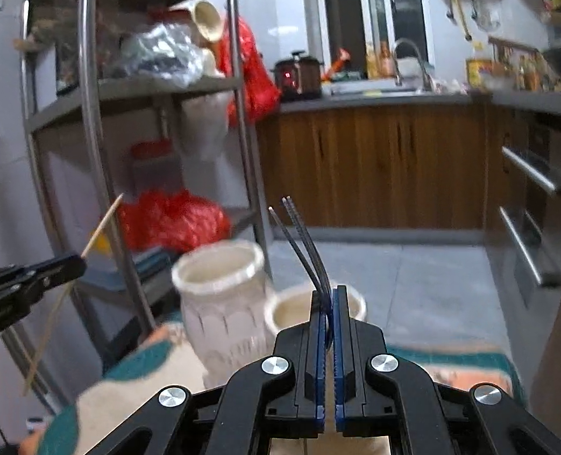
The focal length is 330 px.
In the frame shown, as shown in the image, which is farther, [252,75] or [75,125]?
[252,75]

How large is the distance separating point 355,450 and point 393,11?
7.814ft

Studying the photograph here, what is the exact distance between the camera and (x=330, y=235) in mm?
1854

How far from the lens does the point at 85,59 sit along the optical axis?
0.481 m

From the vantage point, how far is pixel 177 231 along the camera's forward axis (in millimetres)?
791

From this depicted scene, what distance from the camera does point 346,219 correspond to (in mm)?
1776

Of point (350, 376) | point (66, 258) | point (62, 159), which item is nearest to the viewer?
point (350, 376)

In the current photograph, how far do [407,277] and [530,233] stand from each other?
2.361ft

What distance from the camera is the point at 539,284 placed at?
21.12 inches

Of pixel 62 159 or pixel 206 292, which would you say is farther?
pixel 62 159

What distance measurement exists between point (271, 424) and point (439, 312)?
1.253 meters

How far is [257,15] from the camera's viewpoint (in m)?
1.706

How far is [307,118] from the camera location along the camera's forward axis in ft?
5.390

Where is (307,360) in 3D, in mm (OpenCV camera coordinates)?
(7, 37, 87)

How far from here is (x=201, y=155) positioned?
1.258 metres

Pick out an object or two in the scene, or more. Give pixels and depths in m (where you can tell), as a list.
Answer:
- shorter jar (291,310): 0.279 m
- patterned cloth (135,373): 0.363 m
- metal fork (300,239)

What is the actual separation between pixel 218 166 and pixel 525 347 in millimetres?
1397

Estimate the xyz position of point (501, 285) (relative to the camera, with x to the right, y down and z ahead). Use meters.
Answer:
(0.841, 0.234, 1.057)
